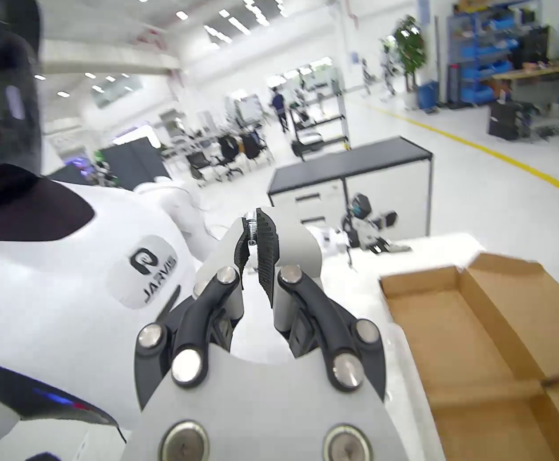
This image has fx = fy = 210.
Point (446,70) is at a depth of 153.0 inches.
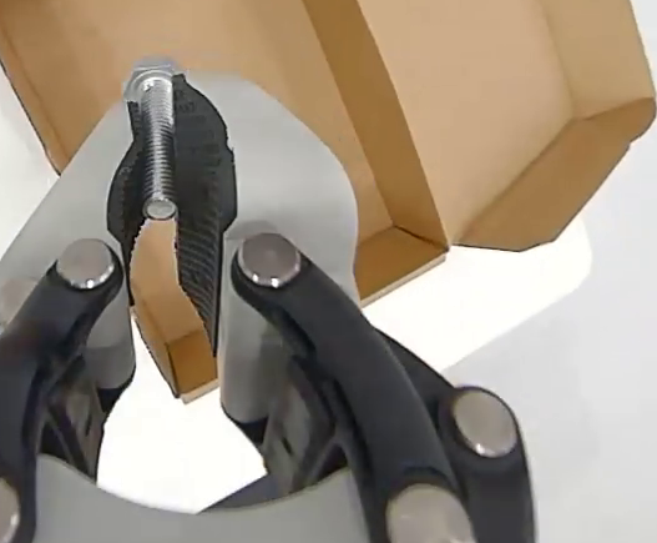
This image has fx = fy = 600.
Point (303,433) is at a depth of 3.5 inches.
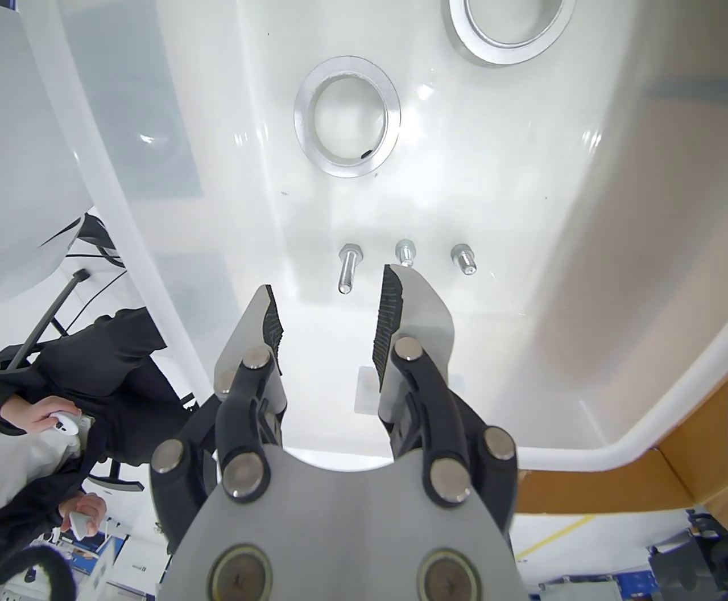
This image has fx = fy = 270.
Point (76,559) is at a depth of 129.4 inches.
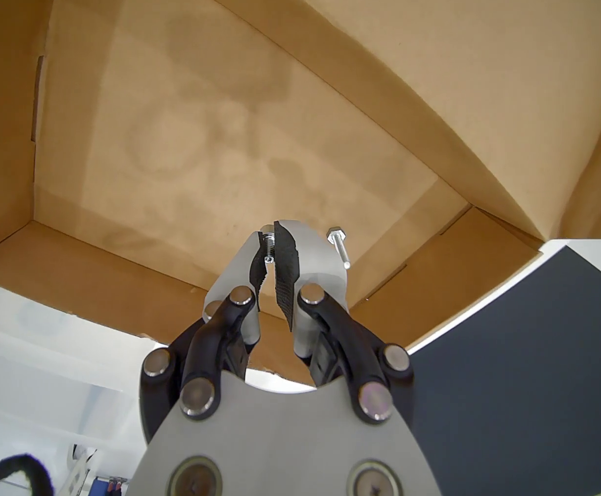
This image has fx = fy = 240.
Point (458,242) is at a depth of 7.4 inches.
